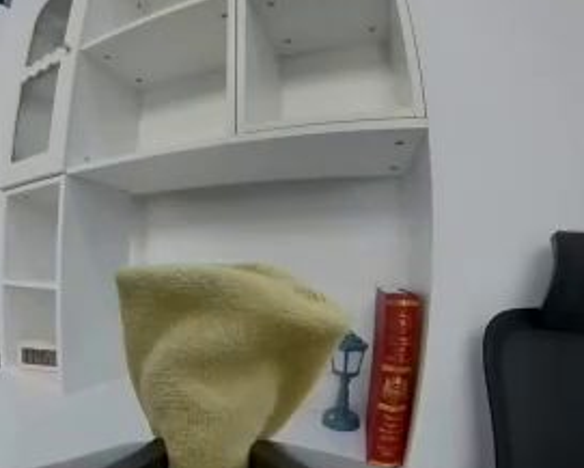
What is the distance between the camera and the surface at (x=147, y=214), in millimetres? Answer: 832
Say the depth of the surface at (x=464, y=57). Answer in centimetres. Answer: 63.5
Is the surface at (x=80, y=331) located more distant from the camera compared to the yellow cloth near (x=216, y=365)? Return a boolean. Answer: true
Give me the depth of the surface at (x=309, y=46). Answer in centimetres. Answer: 73.9
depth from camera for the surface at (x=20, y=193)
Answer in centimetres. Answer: 64.6
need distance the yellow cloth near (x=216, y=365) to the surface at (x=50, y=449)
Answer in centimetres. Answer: 50.5
